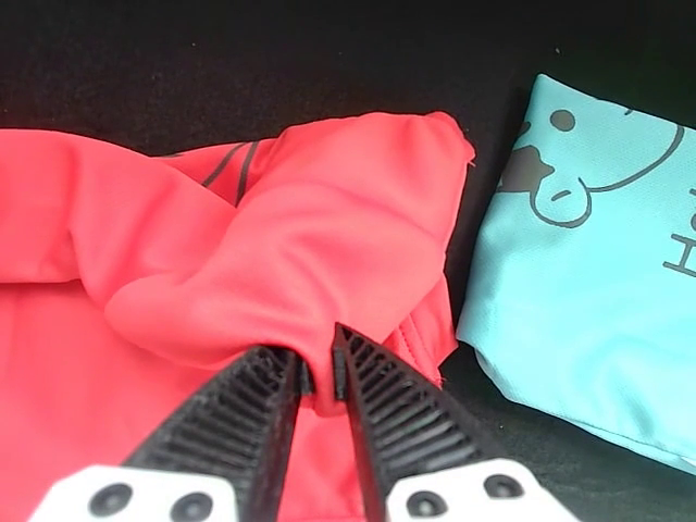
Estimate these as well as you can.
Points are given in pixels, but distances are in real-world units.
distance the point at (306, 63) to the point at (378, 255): 13 centimeters
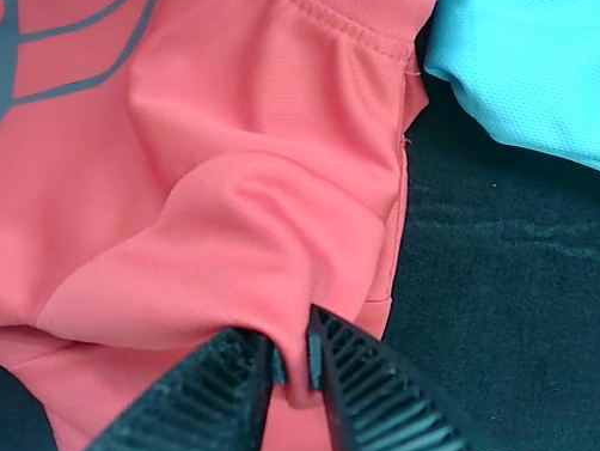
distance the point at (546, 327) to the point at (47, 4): 22 centimeters
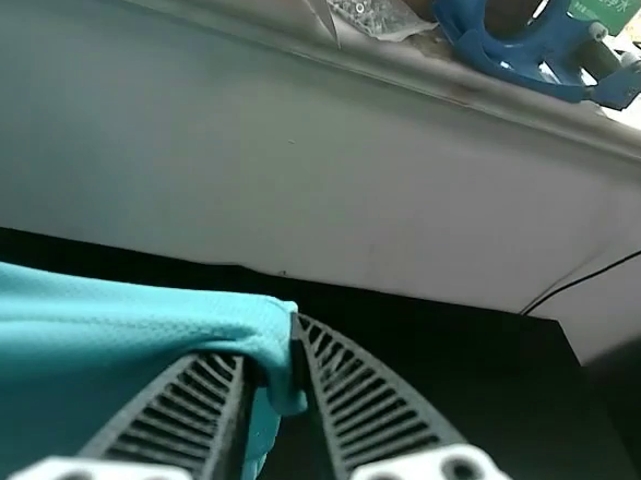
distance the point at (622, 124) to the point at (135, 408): 45 centimeters
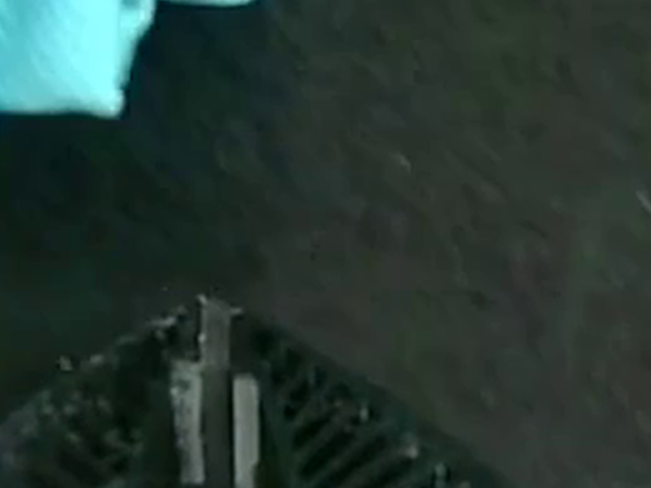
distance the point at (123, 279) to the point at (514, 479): 6 centimeters
